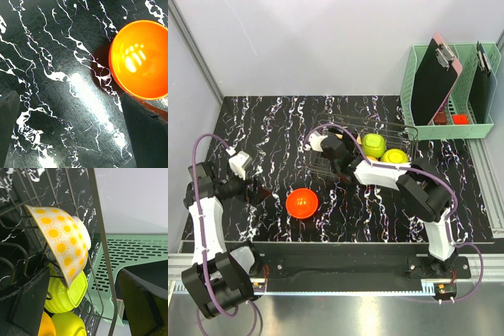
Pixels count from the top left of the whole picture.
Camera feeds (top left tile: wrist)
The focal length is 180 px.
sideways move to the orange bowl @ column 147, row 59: right by 12 centimeters
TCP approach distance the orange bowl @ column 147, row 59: 12 centimeters
